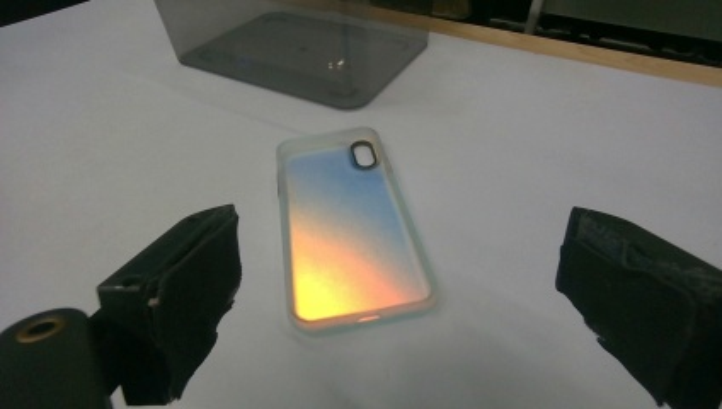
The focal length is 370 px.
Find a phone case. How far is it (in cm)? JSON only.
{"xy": [355, 230], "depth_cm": 21.9}
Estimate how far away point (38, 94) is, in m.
0.343
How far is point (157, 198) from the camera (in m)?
0.243
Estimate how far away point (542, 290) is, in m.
0.188
